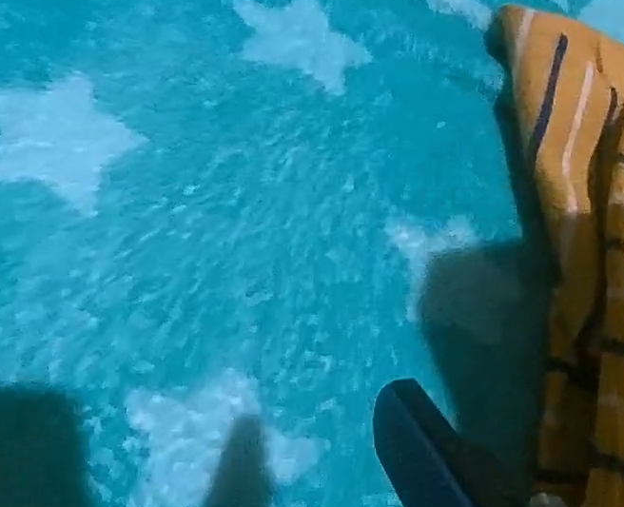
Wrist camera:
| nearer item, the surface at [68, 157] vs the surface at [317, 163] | surface at [68, 157] |
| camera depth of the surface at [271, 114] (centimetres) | 21 |
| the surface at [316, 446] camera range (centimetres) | 18 |
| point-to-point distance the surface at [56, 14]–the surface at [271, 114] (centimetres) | 9 |
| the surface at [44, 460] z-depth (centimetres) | 15 |
